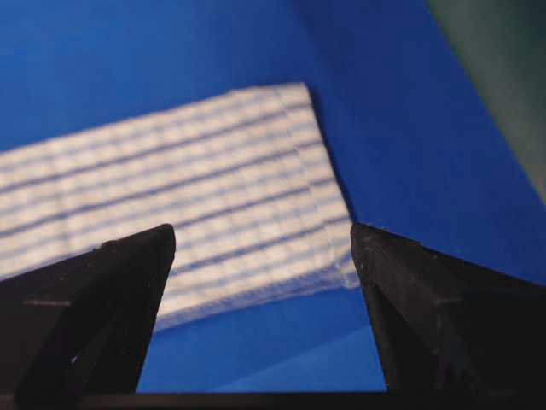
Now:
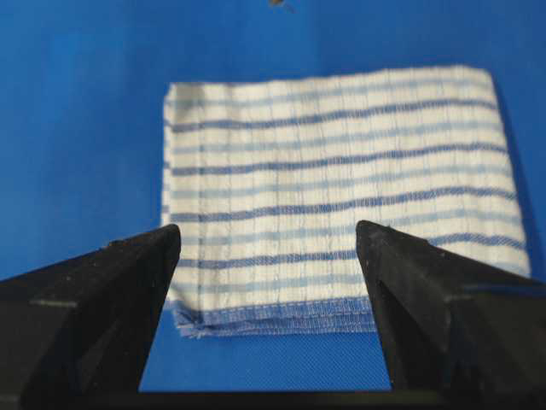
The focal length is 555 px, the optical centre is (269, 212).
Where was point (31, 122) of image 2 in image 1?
out of view
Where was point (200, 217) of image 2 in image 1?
out of view
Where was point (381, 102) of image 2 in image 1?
out of view
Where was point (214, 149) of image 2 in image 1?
out of view
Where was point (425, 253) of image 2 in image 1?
on the gripper
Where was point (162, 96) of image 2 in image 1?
out of view
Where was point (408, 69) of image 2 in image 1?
out of view
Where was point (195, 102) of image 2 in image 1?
out of view
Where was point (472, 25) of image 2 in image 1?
[11, 128]
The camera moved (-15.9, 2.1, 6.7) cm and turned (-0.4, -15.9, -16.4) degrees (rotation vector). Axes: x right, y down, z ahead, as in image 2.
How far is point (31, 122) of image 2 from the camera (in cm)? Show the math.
Match in image 1: out of view, so can't triangulate
Depth by eye ≈ 35.3 cm
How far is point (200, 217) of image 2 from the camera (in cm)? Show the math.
Match in image 1: out of view, so can't triangulate
Depth by eye ≈ 29.7 cm
